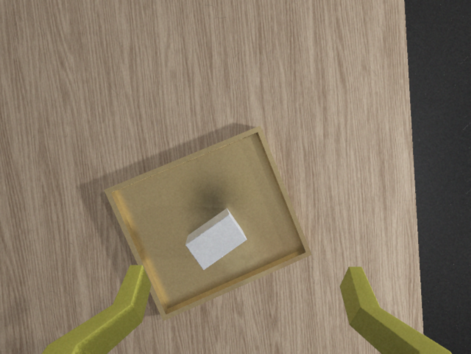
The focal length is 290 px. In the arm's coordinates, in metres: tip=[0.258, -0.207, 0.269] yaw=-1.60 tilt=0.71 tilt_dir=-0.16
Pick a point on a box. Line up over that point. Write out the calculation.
Box: at (215, 239)
Spot straight below the gripper: (220, 197)
Gap right in the picture ~ -0.008 m
Gap up in the picture ~ -0.046 m
Picture right, in the arm's axes = (cos(yaw), sin(yaw)) = (cos(-1.60), sin(-1.60)) = (-0.029, -1.000)
Picture up, in the arm's axes = (-sin(yaw), cos(yaw)) = (1.000, -0.029)
Move = gap right * picture right + gap up * picture up = -0.008 * (-0.029, -1.000) + (-0.046) * (1.000, -0.029) = (-0.046, 0.009) m
Target = tip + move = (0.258, -0.207) + (-0.046, 0.009) = (0.212, -0.198) m
Length of the move = sqrt((-0.046)**2 + 0.009**2) = 0.047 m
Lined up already (within 0.02 m)? 0.047 >= 0.02, so no
